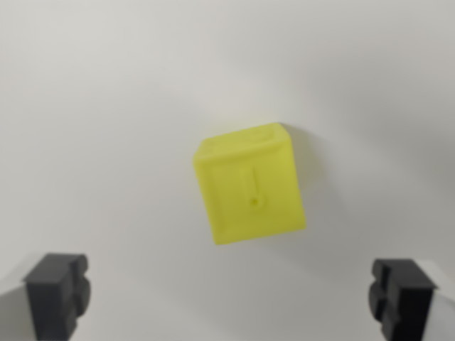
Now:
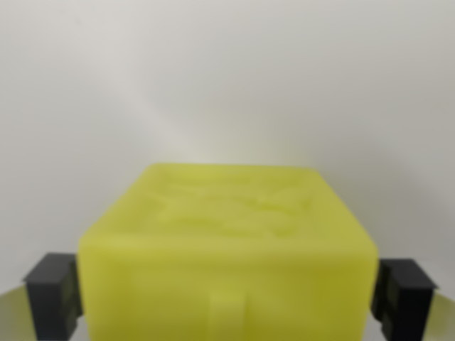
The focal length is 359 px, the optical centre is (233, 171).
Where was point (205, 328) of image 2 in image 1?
[241, 180]
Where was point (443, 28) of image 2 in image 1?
[315, 42]
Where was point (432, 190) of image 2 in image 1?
[336, 115]
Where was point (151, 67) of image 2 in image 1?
[192, 95]
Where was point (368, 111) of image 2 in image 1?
[293, 87]
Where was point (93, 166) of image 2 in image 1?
[177, 146]
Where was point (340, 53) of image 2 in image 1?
[272, 66]
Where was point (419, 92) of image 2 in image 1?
[314, 72]
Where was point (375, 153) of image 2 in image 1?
[303, 106]
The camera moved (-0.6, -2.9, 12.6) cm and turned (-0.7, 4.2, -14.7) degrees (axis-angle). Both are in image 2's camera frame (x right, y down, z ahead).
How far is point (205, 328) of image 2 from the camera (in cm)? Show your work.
Match in image 1: (241, 180)
Lens distortion: small
Corrected for the turn = (241, 180) rotated by (0.7, -4.2, 14.7) degrees = (213, 174)
Shift in y = 174 − 328 = -154 px
Pixels from centre = 174 − 171 = 3 px
Depth = (focal length × move down − pixels from centre × move ahead) ÷ shift = (359 × (-2.9) − 3 × 12.6) ÷ (-154) = (-1041.1 − 37.8) ÷ (-154) = -1078.9 ÷ (-154) = 7.0 cm
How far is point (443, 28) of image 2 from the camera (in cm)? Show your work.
Match in image 1: (315, 42)
Lens distortion: small
Corrected for the turn = (315, 42) rotated by (0.7, -4.2, 14.7) degrees = (318, 61)
Shift in x = 318 − 443 = -125 px
Pixels from centre = 318 − 233 = 85 px
Depth = (focal length × move right − pixels from centre × move ahead) ÷ shift = (359 × (-0.6) − 85 × 12.6) ÷ (-125) = (-215.4 − 1071) ÷ (-125) = -1286.4 ÷ (-125) = 10.3 cm
